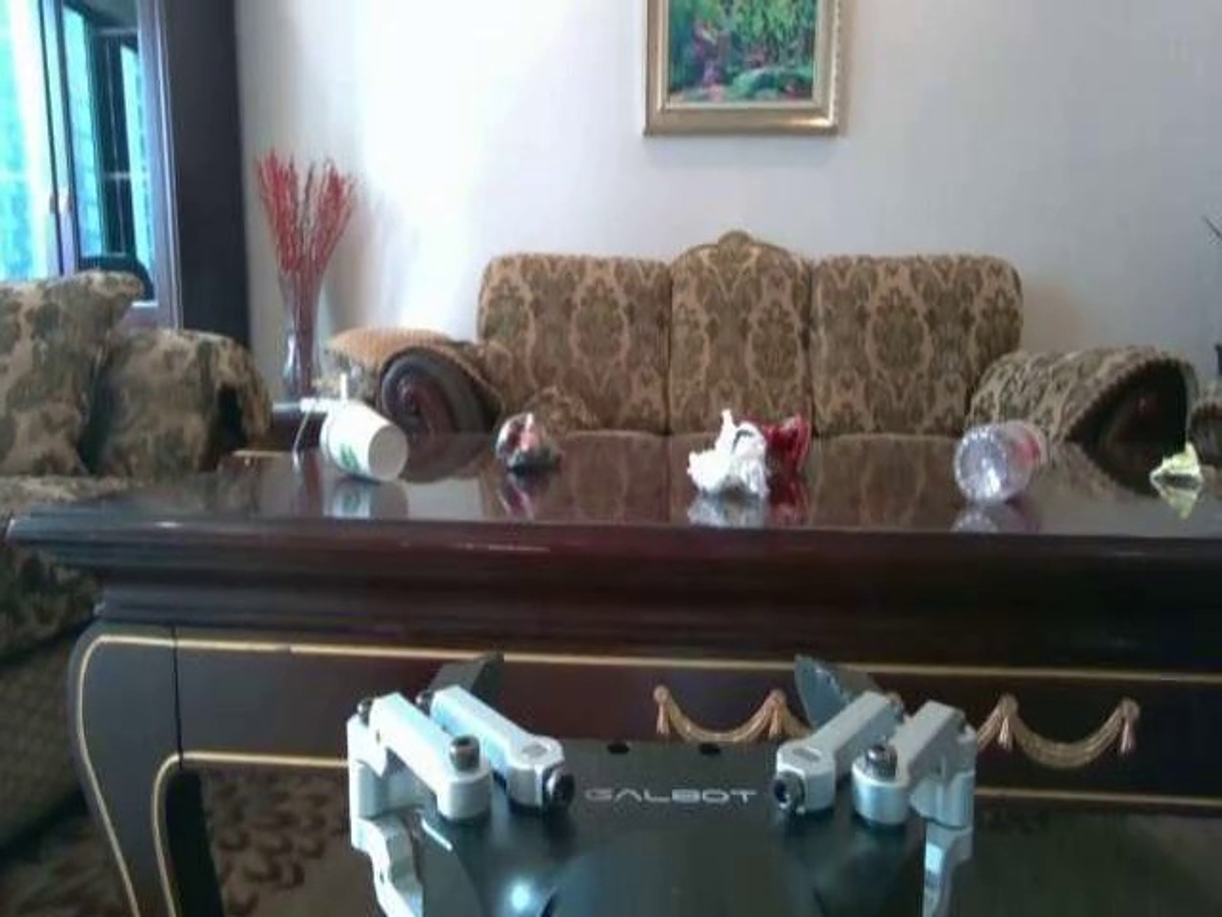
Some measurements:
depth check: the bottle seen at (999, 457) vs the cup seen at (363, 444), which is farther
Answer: The cup
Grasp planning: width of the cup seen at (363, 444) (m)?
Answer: 0.075 metres
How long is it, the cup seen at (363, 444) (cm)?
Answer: 10.8 centimetres
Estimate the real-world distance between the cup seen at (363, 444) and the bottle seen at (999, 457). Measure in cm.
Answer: 71.1 centimetres
